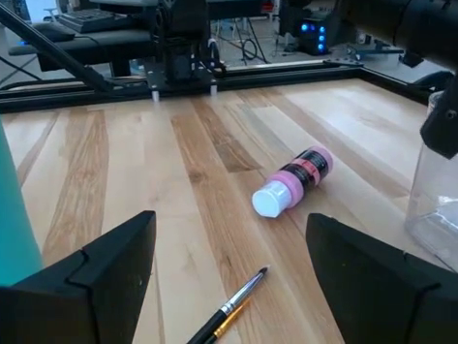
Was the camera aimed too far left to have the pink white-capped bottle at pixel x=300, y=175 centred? yes
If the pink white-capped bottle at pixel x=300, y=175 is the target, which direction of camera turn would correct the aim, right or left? right
